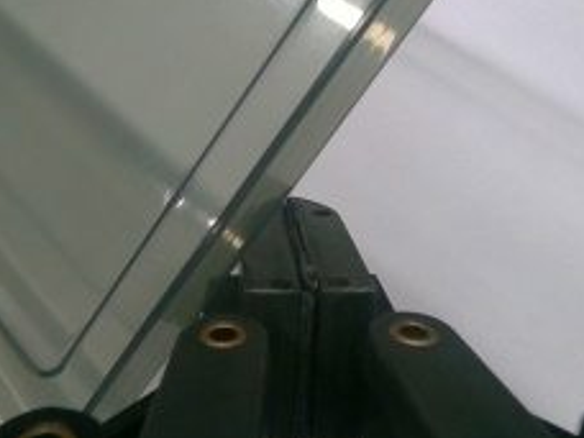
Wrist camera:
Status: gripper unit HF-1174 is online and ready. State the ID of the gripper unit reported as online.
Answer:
HF-1174
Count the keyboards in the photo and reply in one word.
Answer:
zero
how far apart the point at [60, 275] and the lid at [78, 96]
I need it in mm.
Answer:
57 mm
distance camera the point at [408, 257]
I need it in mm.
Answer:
147 mm
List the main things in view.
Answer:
clear panel, black gripper, white surface
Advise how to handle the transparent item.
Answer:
grip its edge gently; avoid scratching it
